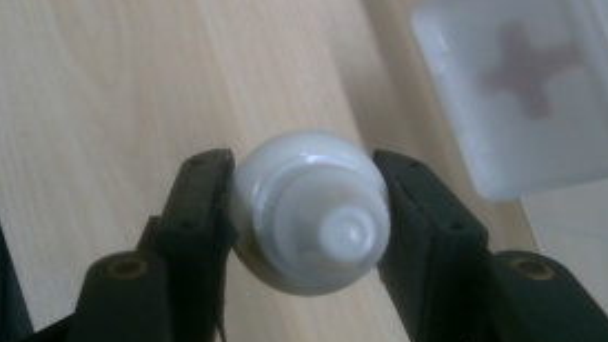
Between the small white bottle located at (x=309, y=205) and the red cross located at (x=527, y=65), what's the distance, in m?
0.10
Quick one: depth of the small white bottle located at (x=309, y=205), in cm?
8
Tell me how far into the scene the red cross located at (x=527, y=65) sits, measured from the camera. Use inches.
6
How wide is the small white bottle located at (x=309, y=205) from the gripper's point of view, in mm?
28
